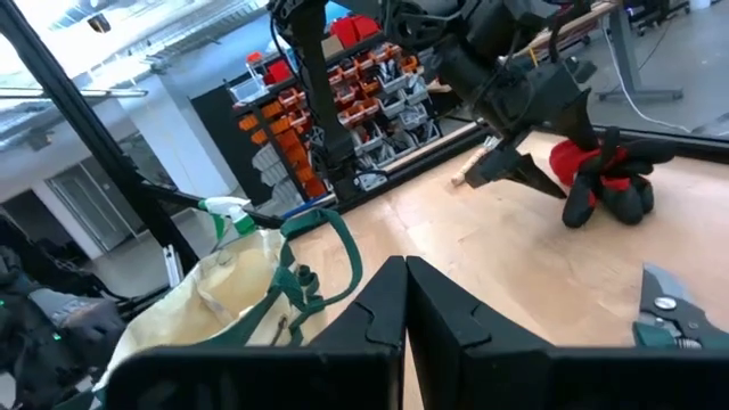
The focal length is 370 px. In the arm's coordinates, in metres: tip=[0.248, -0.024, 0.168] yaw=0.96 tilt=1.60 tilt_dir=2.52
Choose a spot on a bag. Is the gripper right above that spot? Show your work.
Bag: at (201, 319)
Going straight down, the gripper lands: below the image
Offset right in the image ≈ -0.225 m
Offset up in the image ≈ 0.198 m
Image right, in the arm's axes = (cos(yaw), sin(yaw)) = (cos(0.96), sin(0.96)) = (0.574, 0.819)
Image up, in the arm's axes = (-sin(yaw), cos(yaw)) = (-0.819, 0.574)
Move = offset right × image right + offset up × image up = -0.225 × (0.574, 0.819) + 0.198 × (-0.819, 0.574) = (-0.291, -0.071) m
New position = tip + move = (0.248, -0.024) + (-0.291, -0.071) = (-0.043, -0.095) m
Length of the move = √((-0.291)² + (-0.071)²) = 0.300 m
Lined up (within 0.02 m)? 0.300 ≥ 0.02, so no
